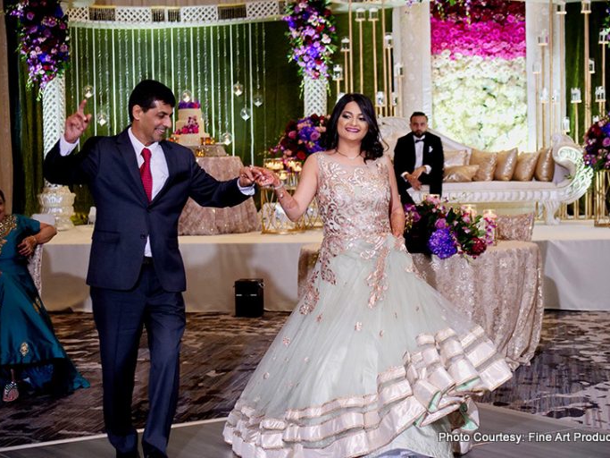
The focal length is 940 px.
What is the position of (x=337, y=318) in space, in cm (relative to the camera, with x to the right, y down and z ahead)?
(14, 38, 406)

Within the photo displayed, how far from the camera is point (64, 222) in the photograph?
1208 cm

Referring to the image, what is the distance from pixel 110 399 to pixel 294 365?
0.79 meters

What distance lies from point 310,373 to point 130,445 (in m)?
0.86

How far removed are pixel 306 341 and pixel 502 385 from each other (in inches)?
77.3

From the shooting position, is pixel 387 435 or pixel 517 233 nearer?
pixel 387 435

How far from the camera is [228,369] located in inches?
245

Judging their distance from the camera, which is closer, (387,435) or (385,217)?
(387,435)

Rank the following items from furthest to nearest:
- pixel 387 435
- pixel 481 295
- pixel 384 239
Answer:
1. pixel 481 295
2. pixel 384 239
3. pixel 387 435

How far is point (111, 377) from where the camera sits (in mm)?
4010

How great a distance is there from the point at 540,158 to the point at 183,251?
5350 mm

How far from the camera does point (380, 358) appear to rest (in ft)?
12.5

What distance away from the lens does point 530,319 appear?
639 centimetres

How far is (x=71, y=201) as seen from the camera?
1241 centimetres

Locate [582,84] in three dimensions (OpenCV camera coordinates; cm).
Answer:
(422, -219, 1433)

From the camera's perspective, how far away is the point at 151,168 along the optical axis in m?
4.07

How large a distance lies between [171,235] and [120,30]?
464 inches

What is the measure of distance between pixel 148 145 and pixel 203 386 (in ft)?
7.04

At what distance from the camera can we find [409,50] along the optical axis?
14.6 metres

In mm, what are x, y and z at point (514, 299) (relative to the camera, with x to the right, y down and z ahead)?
(1413, 472, 6350)

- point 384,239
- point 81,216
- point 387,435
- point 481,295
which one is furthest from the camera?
point 81,216

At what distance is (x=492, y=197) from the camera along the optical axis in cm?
1165

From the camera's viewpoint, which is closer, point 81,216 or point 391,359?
point 391,359
